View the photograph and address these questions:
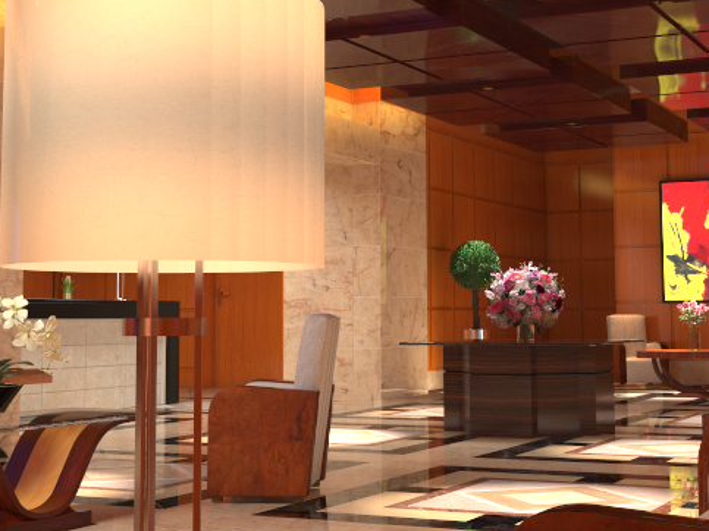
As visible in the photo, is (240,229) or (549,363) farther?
(549,363)

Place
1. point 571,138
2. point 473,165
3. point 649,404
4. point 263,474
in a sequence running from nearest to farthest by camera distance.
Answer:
point 263,474
point 649,404
point 571,138
point 473,165

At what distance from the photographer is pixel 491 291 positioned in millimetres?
10868

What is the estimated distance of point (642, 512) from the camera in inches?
94.0

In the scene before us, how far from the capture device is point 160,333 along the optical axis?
1.33 meters

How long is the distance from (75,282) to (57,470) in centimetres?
1302

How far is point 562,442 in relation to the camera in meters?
9.87

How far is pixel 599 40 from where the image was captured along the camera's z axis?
10.9 meters

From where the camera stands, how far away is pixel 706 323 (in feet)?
59.3

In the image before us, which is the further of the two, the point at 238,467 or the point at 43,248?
the point at 238,467

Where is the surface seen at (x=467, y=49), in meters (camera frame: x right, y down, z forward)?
(0.99, -1.90, 11.27)

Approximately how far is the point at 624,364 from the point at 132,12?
1677 cm

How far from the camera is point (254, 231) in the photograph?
1.25 m

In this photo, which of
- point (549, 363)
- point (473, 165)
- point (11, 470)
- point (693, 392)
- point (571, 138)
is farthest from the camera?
point (473, 165)

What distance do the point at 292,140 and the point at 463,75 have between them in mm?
11413

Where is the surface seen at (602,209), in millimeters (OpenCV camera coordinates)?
(4047, -922, 21079)

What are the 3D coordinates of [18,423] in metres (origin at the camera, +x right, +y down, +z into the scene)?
(-1.47, 0.69, 5.80)

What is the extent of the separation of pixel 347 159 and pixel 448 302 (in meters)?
3.75

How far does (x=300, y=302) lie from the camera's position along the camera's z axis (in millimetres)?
15660

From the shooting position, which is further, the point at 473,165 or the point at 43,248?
the point at 473,165

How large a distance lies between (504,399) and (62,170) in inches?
364

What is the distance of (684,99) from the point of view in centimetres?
1389
